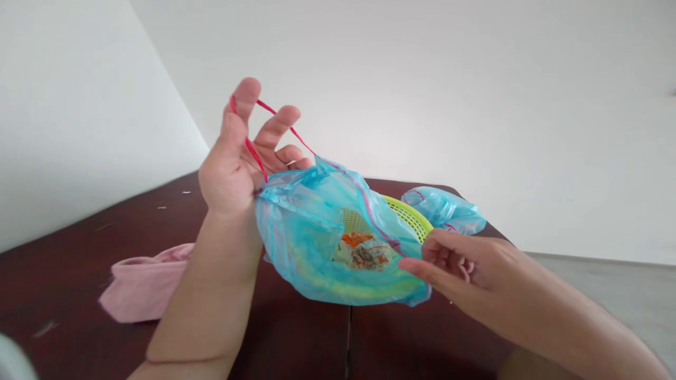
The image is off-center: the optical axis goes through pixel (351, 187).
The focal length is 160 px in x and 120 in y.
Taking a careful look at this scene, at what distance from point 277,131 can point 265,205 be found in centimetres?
10.6

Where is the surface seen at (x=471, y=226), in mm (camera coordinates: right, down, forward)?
(354, 154, 486)

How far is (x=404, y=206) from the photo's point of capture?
357 mm

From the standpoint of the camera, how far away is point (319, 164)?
0.199 metres

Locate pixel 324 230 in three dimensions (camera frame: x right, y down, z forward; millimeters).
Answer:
(-46, 98, 278)

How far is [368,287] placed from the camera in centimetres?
19.0

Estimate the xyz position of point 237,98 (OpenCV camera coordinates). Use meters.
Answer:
(-0.107, -0.110, 0.152)

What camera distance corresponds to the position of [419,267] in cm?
15.5

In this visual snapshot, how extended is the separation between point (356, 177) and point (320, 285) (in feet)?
0.520

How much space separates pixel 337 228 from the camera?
29.6 centimetres

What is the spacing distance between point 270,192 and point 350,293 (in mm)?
168

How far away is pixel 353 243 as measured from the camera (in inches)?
12.79

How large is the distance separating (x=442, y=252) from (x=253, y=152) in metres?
0.267

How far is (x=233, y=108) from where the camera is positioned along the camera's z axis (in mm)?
156

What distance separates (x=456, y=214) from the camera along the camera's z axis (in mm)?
435

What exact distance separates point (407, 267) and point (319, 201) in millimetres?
161

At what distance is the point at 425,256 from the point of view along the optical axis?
7.80 inches
